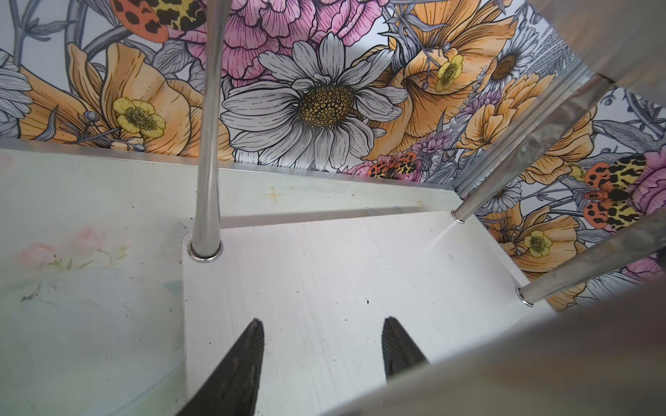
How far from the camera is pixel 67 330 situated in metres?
0.203

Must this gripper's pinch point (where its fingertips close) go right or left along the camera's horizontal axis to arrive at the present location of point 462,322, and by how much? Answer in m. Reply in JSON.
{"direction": "right", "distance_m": 0.178}

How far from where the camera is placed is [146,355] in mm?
212

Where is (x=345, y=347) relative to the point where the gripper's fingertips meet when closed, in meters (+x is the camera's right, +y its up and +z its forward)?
(0.020, -0.079, 0.126)

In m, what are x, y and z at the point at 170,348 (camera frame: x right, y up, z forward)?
(-0.146, -0.132, 0.222)

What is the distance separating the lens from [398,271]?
1.027 feet

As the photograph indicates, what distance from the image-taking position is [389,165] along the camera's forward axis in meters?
0.603

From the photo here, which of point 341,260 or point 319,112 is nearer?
point 341,260

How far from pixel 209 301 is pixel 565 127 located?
1.658 feet

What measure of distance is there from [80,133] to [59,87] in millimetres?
63

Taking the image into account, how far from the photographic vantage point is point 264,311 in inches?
8.39

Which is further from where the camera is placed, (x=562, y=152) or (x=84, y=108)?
(x=562, y=152)

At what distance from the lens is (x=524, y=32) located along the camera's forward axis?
1.485ft

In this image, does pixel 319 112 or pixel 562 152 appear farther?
pixel 562 152

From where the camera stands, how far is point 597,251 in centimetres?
31.2

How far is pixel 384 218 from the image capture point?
1.225 ft

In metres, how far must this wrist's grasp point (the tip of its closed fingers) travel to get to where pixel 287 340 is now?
0.131

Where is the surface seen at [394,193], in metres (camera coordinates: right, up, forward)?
(0.172, 0.016, 0.574)

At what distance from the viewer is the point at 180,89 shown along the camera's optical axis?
0.333 m

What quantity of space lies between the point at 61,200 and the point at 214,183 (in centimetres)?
24.5

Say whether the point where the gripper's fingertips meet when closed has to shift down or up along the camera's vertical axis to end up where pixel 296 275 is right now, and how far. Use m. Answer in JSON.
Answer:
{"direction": "down", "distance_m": 0.024}

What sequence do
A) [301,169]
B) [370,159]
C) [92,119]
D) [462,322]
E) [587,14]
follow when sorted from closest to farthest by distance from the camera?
[587,14], [462,322], [92,119], [301,169], [370,159]

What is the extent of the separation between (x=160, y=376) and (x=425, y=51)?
54.6 cm

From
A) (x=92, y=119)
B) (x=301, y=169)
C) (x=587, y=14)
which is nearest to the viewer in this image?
(x=587, y=14)

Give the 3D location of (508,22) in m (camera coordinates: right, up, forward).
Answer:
(0.336, 0.304, 0.425)

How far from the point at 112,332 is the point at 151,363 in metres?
0.045

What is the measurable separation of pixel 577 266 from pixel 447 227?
16.9cm
